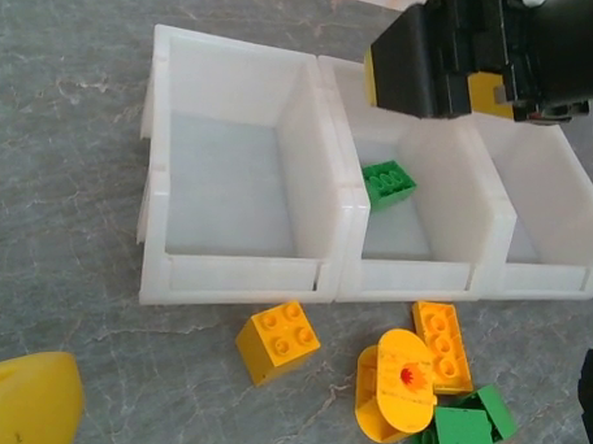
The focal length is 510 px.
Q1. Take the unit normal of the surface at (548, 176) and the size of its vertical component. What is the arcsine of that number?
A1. 2 degrees

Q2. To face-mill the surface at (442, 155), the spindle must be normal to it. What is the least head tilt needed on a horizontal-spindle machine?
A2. 1 degree

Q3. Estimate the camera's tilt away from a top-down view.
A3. 39 degrees

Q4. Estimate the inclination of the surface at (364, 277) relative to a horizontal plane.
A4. 48 degrees

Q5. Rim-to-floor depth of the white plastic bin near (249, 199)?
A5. 0.077 m

